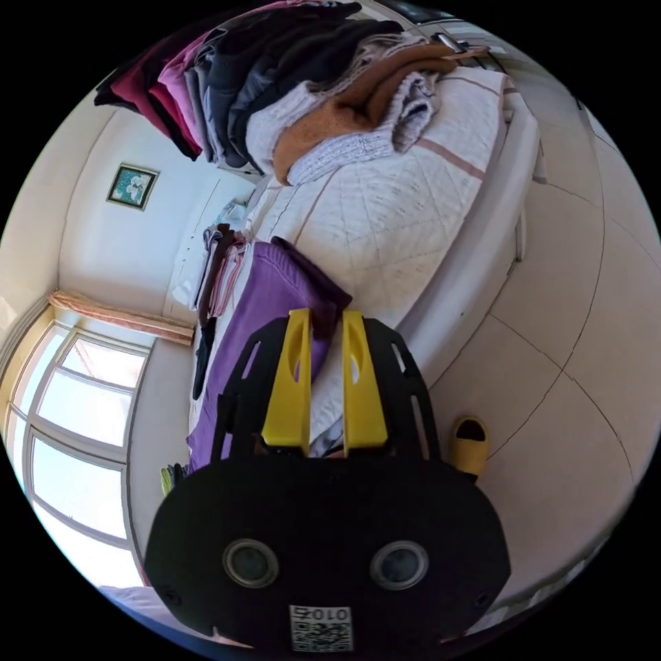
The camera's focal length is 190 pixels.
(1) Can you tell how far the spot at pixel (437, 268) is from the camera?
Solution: 13.0cm
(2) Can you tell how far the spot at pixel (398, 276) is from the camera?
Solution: 13.7cm
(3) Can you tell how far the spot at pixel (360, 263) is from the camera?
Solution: 14.4cm
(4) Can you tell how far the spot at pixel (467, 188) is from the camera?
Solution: 9.8cm
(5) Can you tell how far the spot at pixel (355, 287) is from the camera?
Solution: 14.9cm
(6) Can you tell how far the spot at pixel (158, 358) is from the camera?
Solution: 139.2cm
